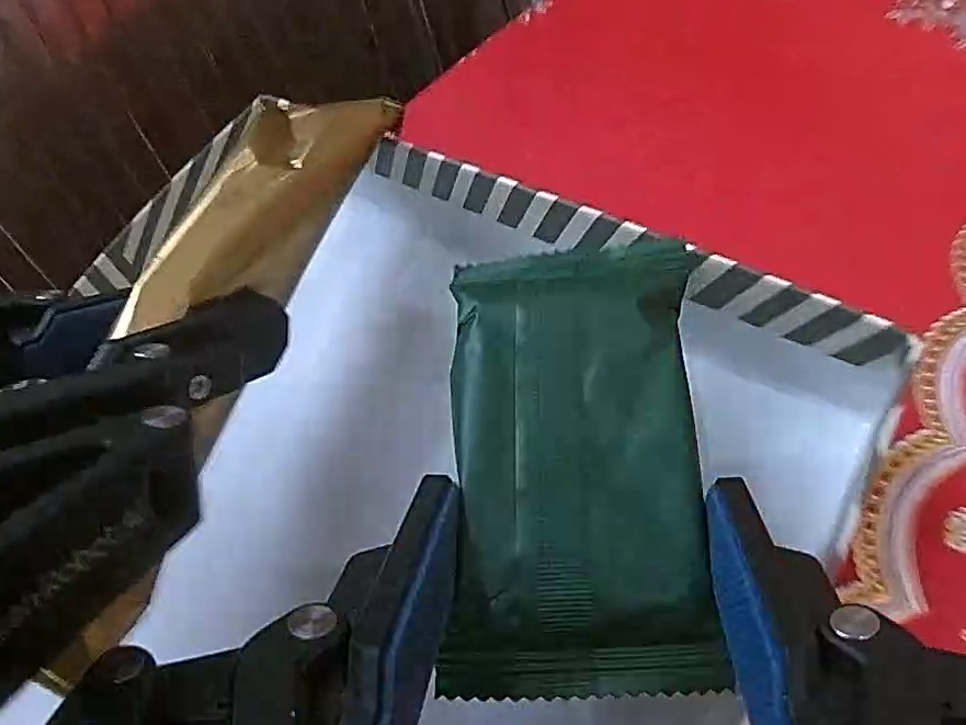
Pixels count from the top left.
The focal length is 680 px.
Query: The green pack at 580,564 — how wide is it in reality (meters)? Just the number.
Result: 0.043
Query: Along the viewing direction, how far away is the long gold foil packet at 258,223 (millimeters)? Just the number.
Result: 144
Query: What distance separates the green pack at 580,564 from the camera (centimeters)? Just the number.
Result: 10.7
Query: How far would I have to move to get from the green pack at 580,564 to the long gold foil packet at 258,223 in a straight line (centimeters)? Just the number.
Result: 10.5
